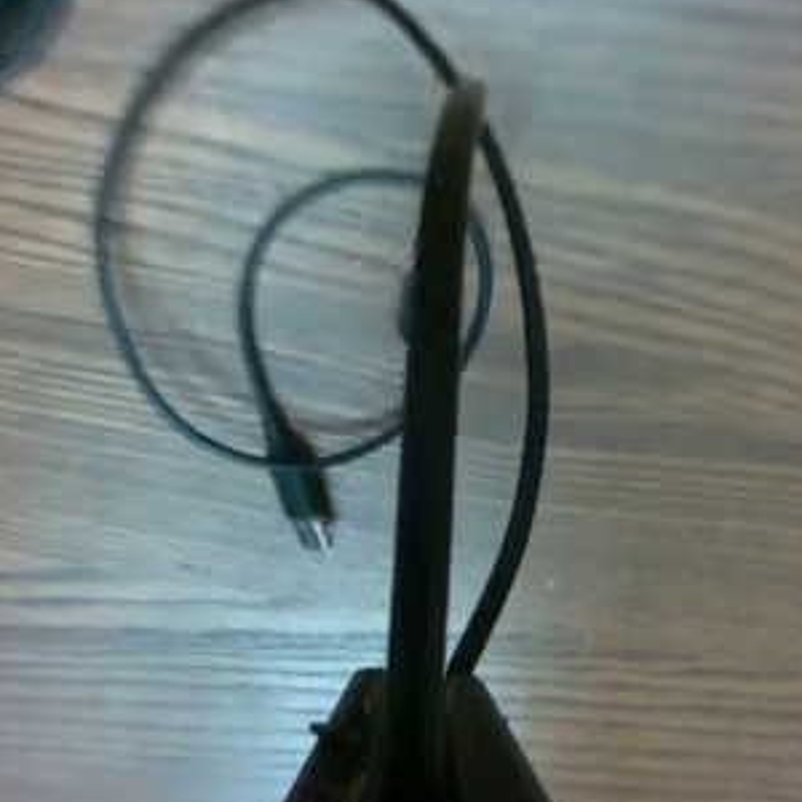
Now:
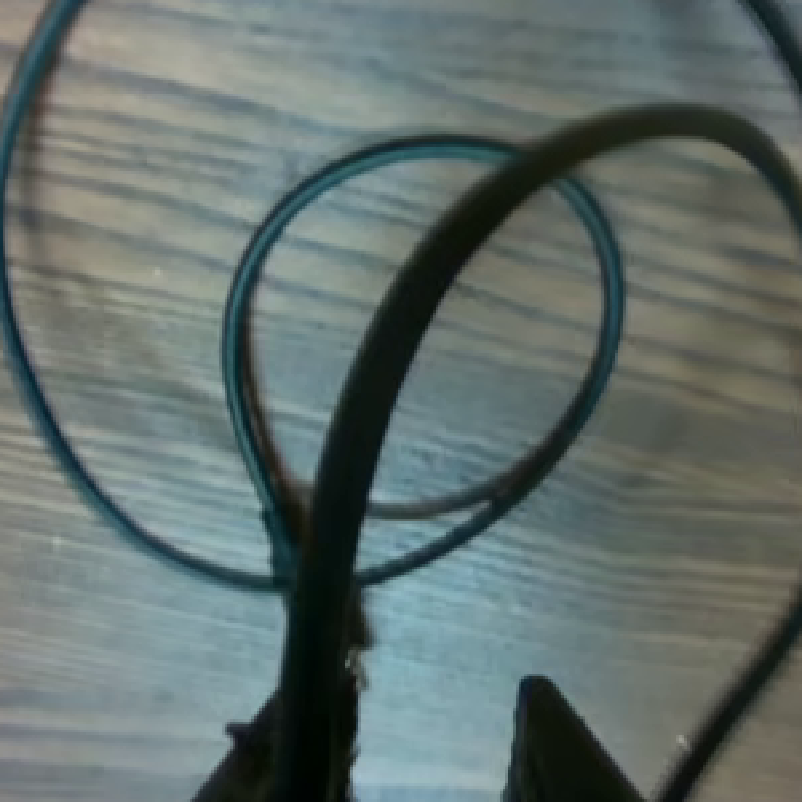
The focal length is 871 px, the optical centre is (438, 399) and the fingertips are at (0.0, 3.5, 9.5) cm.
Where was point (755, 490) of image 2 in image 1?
[586, 397]
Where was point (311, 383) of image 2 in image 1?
[294, 332]
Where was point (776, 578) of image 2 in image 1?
[603, 459]
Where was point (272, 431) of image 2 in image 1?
[267, 365]
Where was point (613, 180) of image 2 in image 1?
[478, 196]
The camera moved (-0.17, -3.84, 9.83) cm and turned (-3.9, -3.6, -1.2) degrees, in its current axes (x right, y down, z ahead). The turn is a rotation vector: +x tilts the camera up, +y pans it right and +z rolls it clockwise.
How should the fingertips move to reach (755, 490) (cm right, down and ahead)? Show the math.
In image 1: (586, 397)
Lens distortion: small
Without the rotation = (586, 397) rotated by (3.9, 3.6, 1.2) degrees = (644, 341)
Parallax in y = 341 - 490 = -149 px
Pixels from centre = 341 - 399 = -58 px
Depth = (focal length · move down - pixels from centre · move ahead) / parallax = (871 · (-3.84) - (-58) · 9.83) / (-149) = (-3344.64 - (-570.14)) / (-149) = -2774.5 / (-149) = 18.6 cm
Right of the camera = (x - centre x) · depth / focal length = (755 - 438) · 18.6 / 871 = 6.8 cm
Down from the camera = (y - centre y) · depth / focal length = (490 - 399) · 18.6 / 871 = 1.9 cm
From the fingertips = (right, down, depth) - fingertips = (6.8, 1.9, 18.6) - (0.0, 3.5, 9.5) = (6.8, -1.6, 9.1) cm
Between the fingers? no
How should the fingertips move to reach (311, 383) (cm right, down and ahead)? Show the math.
In image 1: (294, 332)
Lens distortion: small
Without the rotation = (294, 332) rotated by (3.9, 3.6, 1.2) degrees = (351, 270)
Parallax in y = 270 - 383 = -113 px
Pixels from centre = 270 - 399 = -129 px
Depth = (focal length · move down - pixels from centre · move ahead) / parallax = (871 · (-3.84) - (-129) · 9.83) / (-113) = (-3344.64 - (-1268.07)) / (-113) = -2076.57 / (-113) = 18.4 cm
Right of the camera = (x - centre x) · depth / focal length = (311 - 438) · 18.4 / 871 = -2.7 cm
Down from the camera = (y - centre y) · depth / focal length = (383 - 399) · 18.4 / 871 = -0.3 cm
From the fingertips = (right, down, depth) - fingertips = (-2.7, -0.3, 18.4) - (0.0, 3.5, 9.5) = (-2.7, -3.8, 8.9) cm
Between the fingers? no
